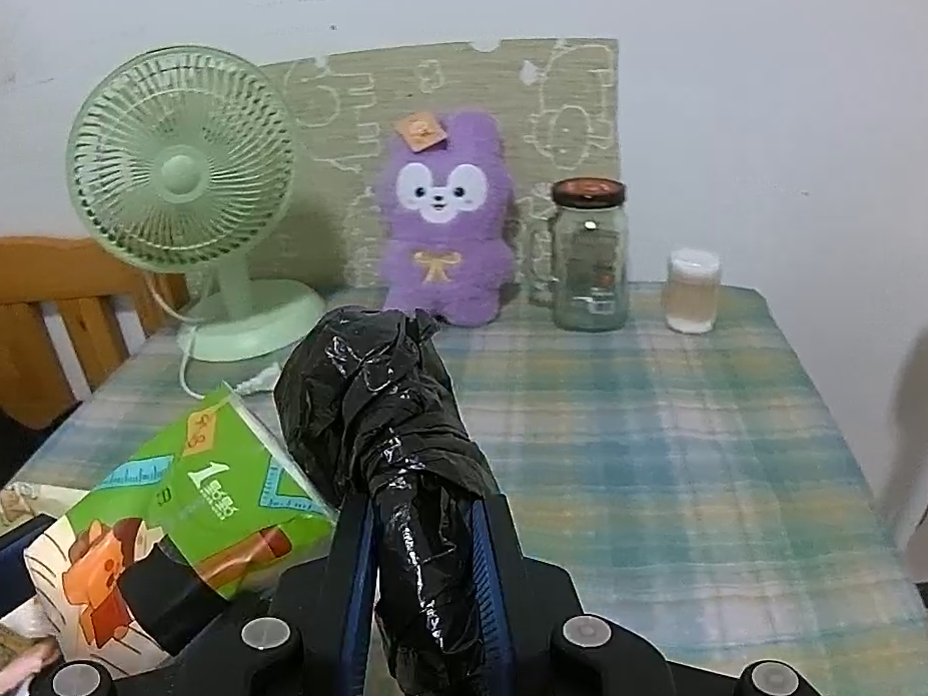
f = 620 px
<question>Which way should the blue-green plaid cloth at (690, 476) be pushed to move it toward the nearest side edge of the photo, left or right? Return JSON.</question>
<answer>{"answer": "right"}</answer>
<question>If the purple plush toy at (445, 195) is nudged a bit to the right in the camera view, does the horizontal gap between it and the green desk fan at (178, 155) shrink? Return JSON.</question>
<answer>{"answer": "no"}</answer>
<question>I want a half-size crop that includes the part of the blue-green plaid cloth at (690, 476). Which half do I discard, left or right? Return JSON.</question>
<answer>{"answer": "left"}</answer>
